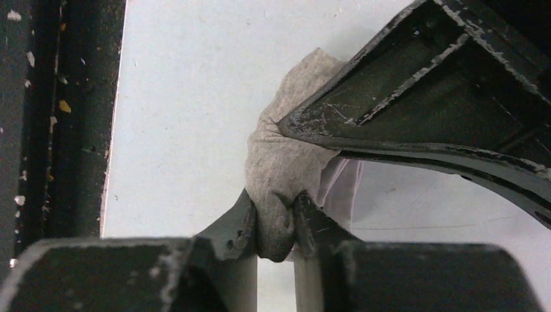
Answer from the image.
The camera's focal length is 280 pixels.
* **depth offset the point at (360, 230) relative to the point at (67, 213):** 57 mm
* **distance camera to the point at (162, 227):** 159 mm
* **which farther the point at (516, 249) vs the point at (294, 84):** The point at (516, 249)
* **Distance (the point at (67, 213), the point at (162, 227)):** 49 mm
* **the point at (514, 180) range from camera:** 99 mm
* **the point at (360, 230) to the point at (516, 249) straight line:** 186 mm
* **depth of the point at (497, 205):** 249 mm
